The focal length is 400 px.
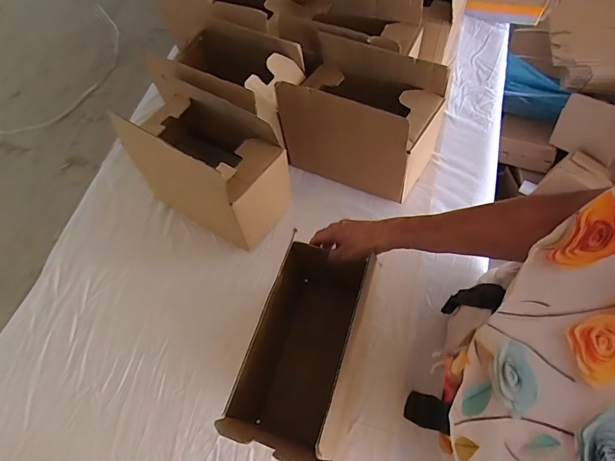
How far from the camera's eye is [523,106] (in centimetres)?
136.4

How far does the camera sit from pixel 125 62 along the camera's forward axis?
6.716 feet

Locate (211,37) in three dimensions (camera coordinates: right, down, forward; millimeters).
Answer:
(-172, -350, 724)

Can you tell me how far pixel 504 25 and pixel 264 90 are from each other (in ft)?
2.397

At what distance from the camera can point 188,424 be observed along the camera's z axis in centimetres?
63.1

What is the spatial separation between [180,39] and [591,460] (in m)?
0.915

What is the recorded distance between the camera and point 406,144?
0.610m

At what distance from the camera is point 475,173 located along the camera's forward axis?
788 mm

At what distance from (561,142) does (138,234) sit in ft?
4.033

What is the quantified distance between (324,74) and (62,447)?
73.0cm

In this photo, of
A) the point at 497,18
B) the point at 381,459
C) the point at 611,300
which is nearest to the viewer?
the point at 611,300

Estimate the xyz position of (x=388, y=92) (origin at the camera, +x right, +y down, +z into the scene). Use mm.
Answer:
(139, -239, 680)

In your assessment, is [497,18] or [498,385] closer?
[498,385]

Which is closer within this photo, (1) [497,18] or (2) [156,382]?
(2) [156,382]

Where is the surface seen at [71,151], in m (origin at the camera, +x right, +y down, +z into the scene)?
(-1.057, -0.359, 1.845)

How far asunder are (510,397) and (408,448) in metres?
0.393

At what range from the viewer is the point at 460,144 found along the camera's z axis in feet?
2.683

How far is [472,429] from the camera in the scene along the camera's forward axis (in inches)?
11.33

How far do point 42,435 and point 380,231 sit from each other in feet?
1.946

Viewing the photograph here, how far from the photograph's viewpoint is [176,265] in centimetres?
75.0

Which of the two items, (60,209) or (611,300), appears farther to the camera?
(60,209)

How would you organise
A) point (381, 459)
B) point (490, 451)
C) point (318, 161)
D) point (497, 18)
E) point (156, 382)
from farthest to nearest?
point (497, 18) > point (318, 161) > point (156, 382) > point (381, 459) > point (490, 451)

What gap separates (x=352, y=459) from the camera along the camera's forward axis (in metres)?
0.591
